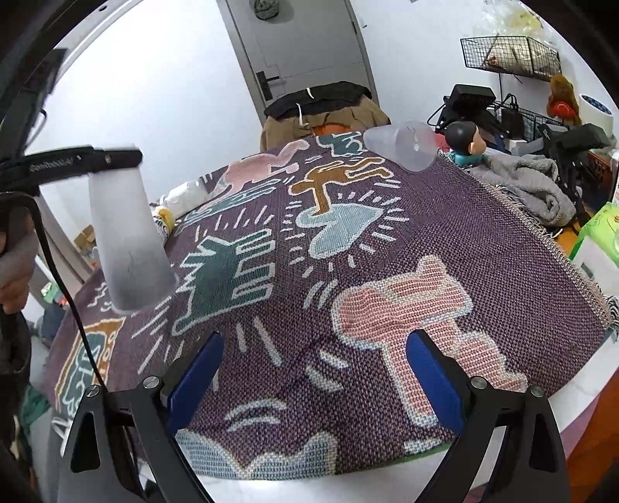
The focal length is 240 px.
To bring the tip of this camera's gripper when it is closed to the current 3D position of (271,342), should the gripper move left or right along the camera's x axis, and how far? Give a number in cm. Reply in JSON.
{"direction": "left", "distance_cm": 3.6}

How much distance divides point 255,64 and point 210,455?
6.203 feet

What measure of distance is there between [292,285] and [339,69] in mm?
1773

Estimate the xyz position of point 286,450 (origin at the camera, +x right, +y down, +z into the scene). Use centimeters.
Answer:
(-1.7, 12.0, 12.0)

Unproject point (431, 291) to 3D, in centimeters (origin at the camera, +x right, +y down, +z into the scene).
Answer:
(9.7, 2.1, 17.9)

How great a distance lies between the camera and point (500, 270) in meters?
0.170

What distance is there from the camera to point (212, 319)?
226 mm

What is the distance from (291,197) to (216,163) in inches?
63.51

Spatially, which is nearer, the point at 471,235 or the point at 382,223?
the point at 471,235

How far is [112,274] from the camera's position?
15.8 centimetres

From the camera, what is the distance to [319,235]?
0.278 meters

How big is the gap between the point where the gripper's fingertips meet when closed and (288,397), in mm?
64

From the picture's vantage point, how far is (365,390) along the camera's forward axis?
141mm

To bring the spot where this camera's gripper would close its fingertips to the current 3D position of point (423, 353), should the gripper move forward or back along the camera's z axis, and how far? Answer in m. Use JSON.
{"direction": "back", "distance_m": 0.038}

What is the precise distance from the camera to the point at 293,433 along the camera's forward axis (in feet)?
0.427

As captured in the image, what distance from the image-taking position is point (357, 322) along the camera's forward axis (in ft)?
0.579

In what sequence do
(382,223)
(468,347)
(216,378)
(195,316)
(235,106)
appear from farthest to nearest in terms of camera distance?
(235,106)
(382,223)
(195,316)
(216,378)
(468,347)

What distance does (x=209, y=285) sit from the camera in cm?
26.7

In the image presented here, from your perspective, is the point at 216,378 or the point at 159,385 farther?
the point at 216,378

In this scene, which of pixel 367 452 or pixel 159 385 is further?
pixel 367 452

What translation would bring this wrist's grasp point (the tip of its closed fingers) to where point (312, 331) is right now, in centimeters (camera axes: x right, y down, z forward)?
(-0.2, 1.4, 5.2)

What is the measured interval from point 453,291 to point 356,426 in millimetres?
130

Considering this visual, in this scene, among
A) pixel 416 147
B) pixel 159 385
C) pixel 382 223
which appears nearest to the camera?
pixel 159 385

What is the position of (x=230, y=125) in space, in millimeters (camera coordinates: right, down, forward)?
(-611, -1038, 1465)

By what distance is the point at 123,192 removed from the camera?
0.145 m

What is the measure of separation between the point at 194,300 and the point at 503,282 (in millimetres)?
324

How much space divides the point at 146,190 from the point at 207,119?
2.762ft
